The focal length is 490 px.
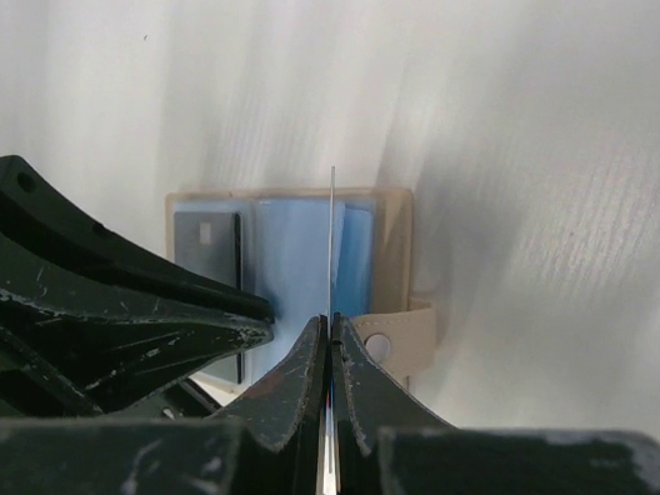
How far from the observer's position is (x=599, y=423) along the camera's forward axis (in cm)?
14.5

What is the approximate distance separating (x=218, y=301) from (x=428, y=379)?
0.10 m

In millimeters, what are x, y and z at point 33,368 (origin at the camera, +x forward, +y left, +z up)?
(178, 108, -44)

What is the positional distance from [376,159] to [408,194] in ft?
0.07

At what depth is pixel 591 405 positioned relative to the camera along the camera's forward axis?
0.479 feet

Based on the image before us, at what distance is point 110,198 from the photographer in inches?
13.24

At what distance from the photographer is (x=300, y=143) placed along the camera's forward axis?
0.22 m

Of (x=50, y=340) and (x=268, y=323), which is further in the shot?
(x=268, y=323)

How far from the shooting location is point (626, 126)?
5.41 inches

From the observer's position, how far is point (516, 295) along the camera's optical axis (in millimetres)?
160

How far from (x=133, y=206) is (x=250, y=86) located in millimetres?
128

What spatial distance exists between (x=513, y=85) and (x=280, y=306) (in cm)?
13.1

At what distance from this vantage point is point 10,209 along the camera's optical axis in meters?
0.17

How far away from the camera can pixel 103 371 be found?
0.661 feet

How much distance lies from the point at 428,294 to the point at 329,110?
88 millimetres

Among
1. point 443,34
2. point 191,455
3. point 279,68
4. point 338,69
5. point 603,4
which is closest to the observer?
point 191,455

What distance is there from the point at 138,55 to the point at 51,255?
171 mm

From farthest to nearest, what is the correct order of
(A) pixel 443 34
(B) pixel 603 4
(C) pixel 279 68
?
(C) pixel 279 68
(A) pixel 443 34
(B) pixel 603 4

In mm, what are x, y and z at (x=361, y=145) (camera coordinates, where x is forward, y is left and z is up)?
(199, -13, 41)

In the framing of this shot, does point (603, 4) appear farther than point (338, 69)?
No

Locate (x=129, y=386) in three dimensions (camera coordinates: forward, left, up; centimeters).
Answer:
(21.1, 8.6, -6.0)

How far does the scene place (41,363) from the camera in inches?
7.00

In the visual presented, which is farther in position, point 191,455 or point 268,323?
point 268,323
